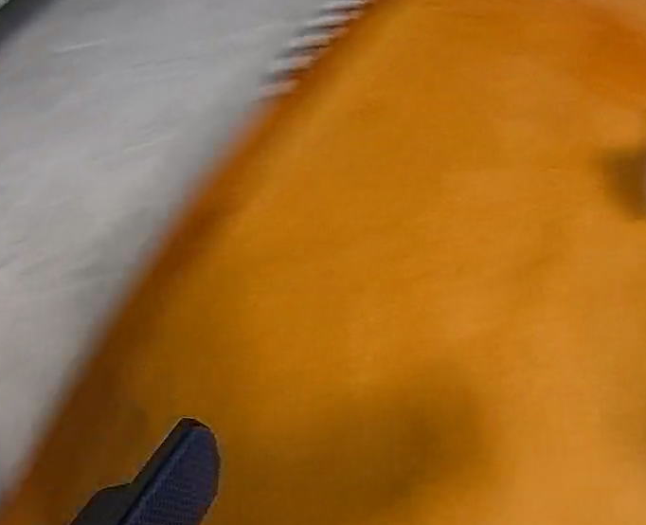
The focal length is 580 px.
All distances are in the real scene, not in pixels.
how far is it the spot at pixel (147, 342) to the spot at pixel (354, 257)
About 78 millimetres apart.
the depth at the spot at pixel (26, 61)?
Estimated at 918 millimetres.
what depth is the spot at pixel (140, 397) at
Around 176 millimetres.
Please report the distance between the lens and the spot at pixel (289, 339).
It's 190 millimetres away.
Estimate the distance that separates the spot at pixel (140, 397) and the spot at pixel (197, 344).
Around 26 millimetres, point to point.
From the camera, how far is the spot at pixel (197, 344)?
187 millimetres.
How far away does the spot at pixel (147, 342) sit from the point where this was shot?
Approximately 187 millimetres.
